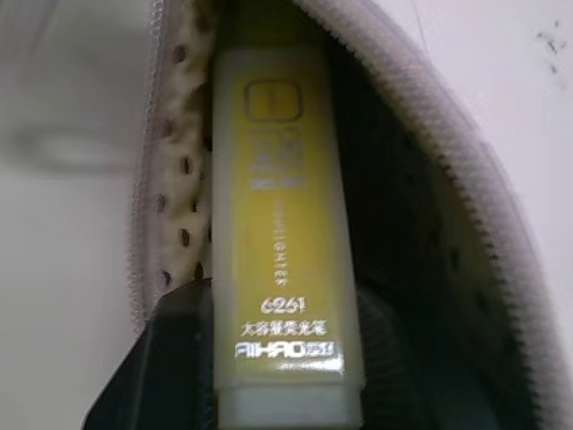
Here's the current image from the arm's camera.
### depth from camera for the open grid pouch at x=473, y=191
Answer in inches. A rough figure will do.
3in.

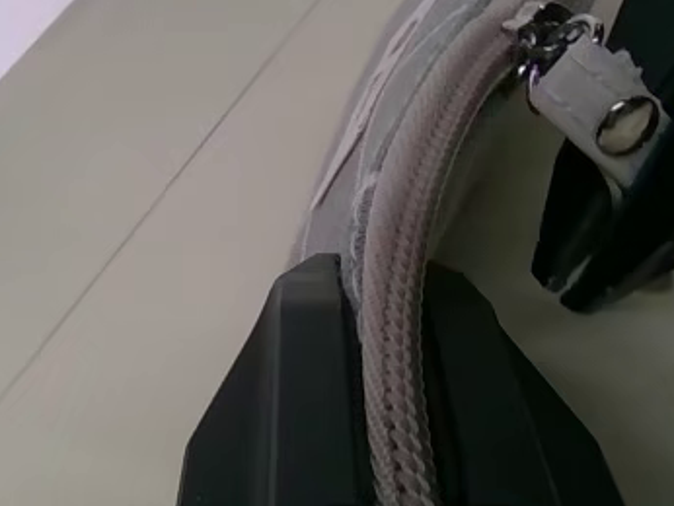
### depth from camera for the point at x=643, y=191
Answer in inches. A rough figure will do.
4in.

